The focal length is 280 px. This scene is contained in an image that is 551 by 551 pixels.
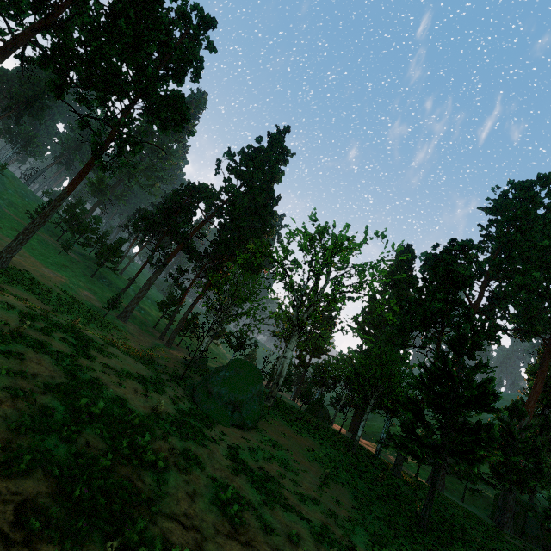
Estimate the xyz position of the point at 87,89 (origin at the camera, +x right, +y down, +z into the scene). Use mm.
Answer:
(-18617, -18447, 27266)

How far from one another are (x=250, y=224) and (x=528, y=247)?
141 feet

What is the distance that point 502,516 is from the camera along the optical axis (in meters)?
24.9

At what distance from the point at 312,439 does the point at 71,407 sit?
19.8 m

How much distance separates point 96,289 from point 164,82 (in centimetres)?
3182

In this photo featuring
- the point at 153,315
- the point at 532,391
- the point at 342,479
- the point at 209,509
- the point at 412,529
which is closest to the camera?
the point at 209,509

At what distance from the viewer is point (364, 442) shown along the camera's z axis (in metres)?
42.9

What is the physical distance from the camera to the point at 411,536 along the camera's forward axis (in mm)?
16438

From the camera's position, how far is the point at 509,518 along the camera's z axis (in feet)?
97.2

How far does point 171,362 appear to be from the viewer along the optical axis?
105 ft

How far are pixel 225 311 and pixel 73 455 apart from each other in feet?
92.7

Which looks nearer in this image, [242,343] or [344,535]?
[344,535]

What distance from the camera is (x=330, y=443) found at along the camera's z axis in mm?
24469

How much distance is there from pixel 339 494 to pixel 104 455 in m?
16.0

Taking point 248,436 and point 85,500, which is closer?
point 85,500

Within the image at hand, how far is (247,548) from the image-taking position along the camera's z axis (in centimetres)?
898

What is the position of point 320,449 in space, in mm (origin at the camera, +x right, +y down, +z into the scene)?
(3750, 14466, 22859)

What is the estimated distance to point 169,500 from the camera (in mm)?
9016

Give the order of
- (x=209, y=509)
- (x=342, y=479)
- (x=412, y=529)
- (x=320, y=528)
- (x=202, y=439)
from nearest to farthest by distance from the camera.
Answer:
(x=209, y=509), (x=320, y=528), (x=202, y=439), (x=412, y=529), (x=342, y=479)

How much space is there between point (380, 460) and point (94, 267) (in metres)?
55.8

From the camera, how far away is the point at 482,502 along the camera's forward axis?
37938 millimetres

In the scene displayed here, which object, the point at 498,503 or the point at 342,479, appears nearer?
the point at 342,479

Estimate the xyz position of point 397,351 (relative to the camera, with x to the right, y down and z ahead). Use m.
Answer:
(21.82, 13.65, 49.34)
